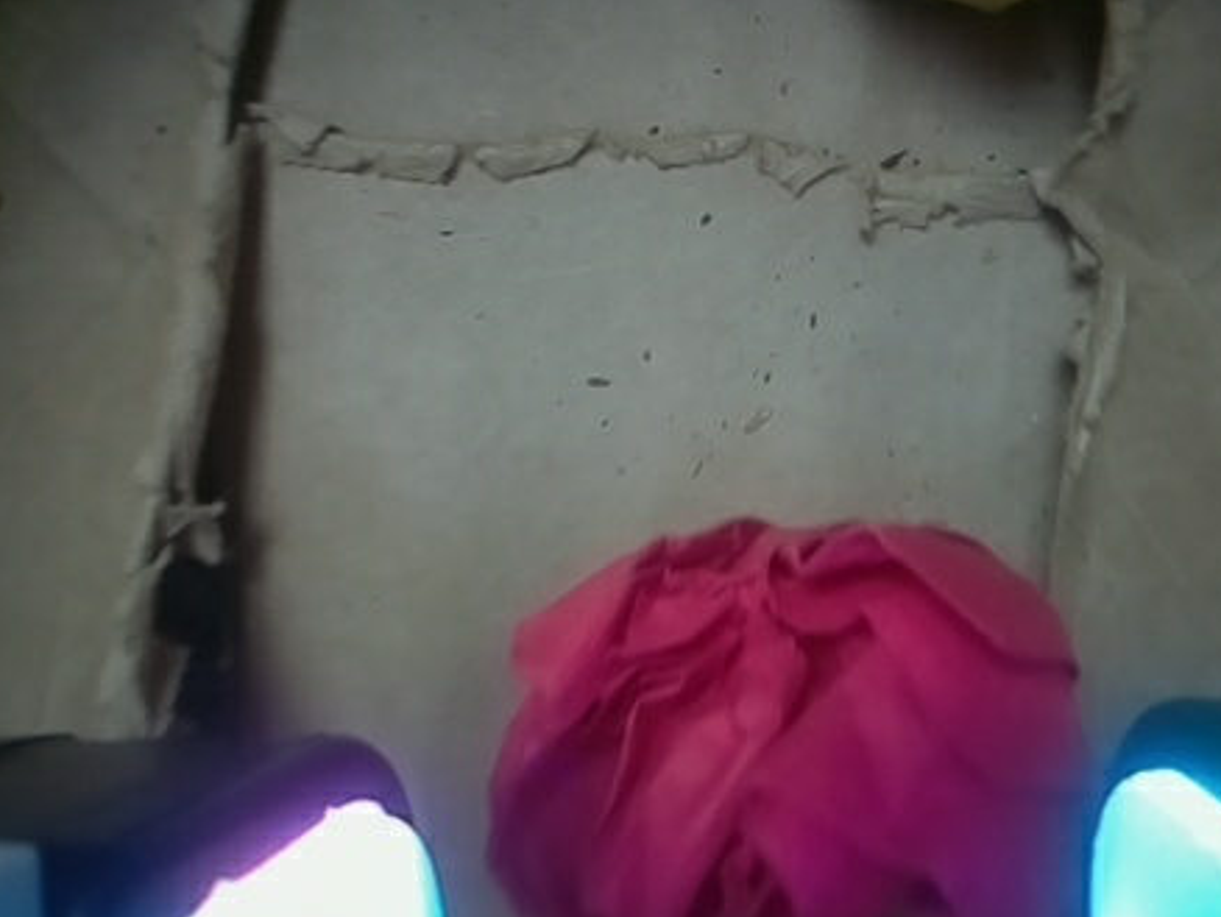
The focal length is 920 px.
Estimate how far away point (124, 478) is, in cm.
11.1
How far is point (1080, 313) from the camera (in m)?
0.112
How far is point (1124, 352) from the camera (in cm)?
11.1
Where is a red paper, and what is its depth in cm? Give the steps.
Position in the image: (784, 737)
Edges: (508, 735), (1081, 765)
Apparent size = √((1081 − 508)² + (765 − 735)²) = 574 px
Real size ≈ 5.3 cm
Depth = focal length × real size ÷ apparent size = 920 × 5.3 ÷ 574 = 8.5 cm
